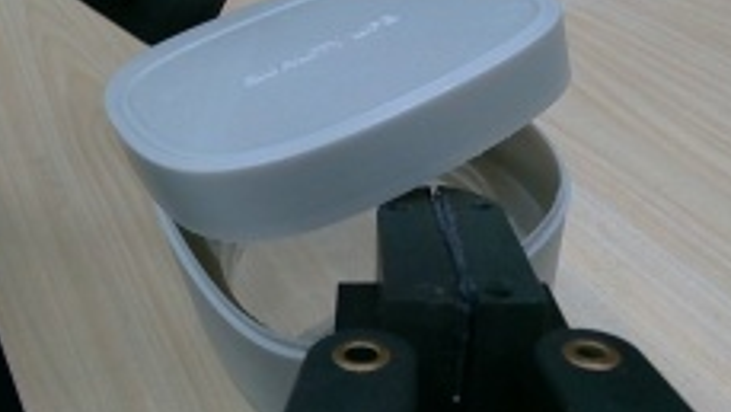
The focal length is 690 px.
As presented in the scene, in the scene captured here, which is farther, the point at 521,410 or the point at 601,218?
the point at 601,218

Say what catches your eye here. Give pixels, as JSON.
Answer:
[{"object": "lid", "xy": [336, 97]}]

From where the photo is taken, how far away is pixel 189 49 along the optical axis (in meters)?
0.141

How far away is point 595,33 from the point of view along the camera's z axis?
332 mm

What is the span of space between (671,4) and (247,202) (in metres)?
0.318

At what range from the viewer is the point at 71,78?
340 mm

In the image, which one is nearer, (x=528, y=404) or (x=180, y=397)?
(x=528, y=404)

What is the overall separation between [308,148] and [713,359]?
179 mm

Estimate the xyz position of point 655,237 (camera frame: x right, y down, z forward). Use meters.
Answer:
(0.105, 0.012, 0.248)

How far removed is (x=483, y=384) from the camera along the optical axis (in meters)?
0.079

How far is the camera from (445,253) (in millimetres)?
90

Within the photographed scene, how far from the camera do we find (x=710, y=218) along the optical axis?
252mm

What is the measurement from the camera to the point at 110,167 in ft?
0.968

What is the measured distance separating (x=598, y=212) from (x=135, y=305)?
0.172m

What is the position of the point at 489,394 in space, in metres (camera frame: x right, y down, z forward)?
(0.014, 0.021, 0.079)

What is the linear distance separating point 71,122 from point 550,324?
0.942 feet

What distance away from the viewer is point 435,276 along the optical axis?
0.278ft
